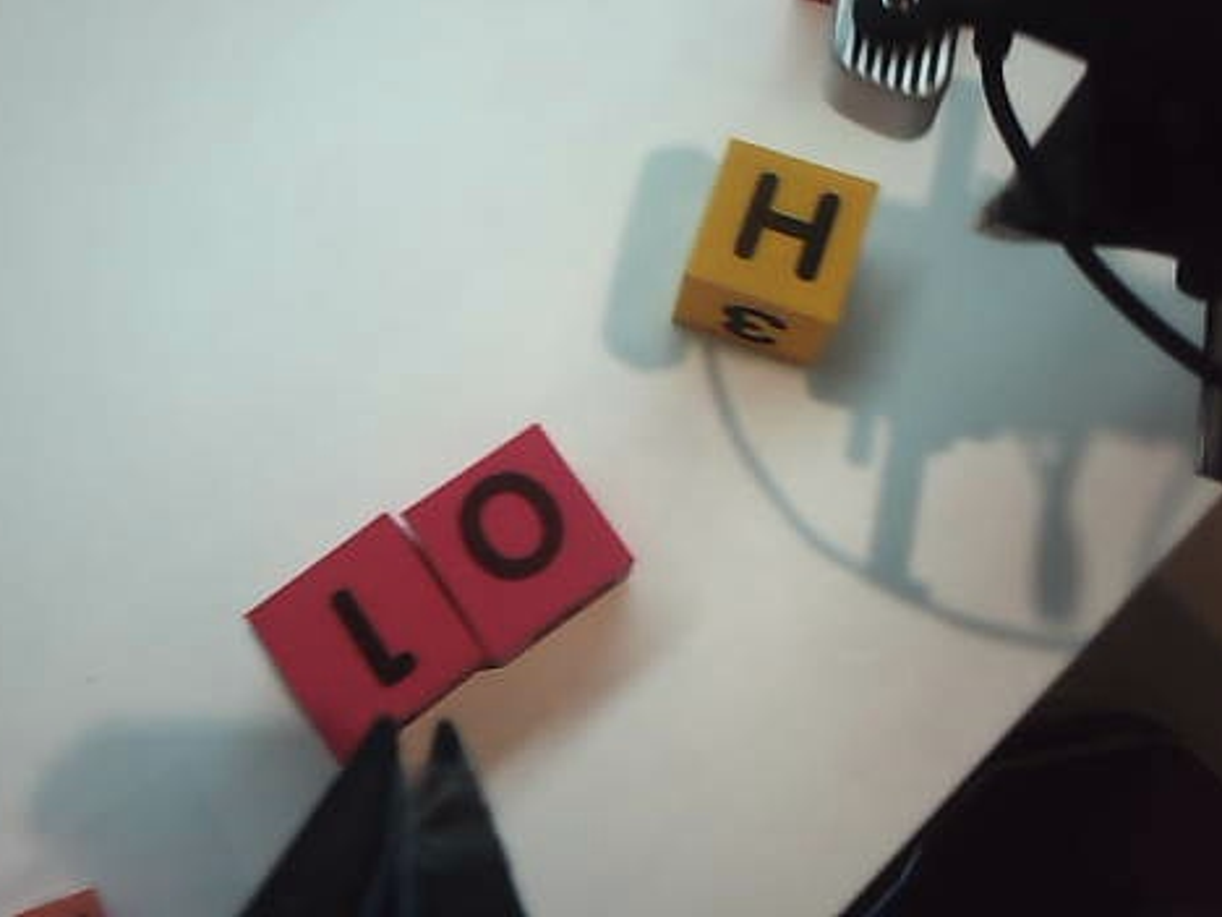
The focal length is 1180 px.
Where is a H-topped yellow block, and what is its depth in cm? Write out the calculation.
Pixel: (779, 244)
Opposite edges: (747, 345), (805, 161)
Size in pixels = sqrt((805 - 747)^2 + (345 - 161)^2) = 193 px
Physical size: about 6.7 cm
Distance from the camera = focal length * physical size / size in pixels = 1180 * 6.7 / 193 = 41.0 cm
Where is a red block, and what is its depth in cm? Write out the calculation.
Pixel: (513, 531)
Opposite edges: (467, 469), (566, 617)
Size in pixels = sqrt((566 - 467)^2 + (617 - 469)^2) = 178 px
Physical size: about 5.2 cm
Distance from the camera = focal length * physical size / size in pixels = 1180 * 5.2 / 178 = 34.5 cm
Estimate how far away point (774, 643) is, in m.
0.388
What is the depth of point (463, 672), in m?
0.342
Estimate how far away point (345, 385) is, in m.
0.423
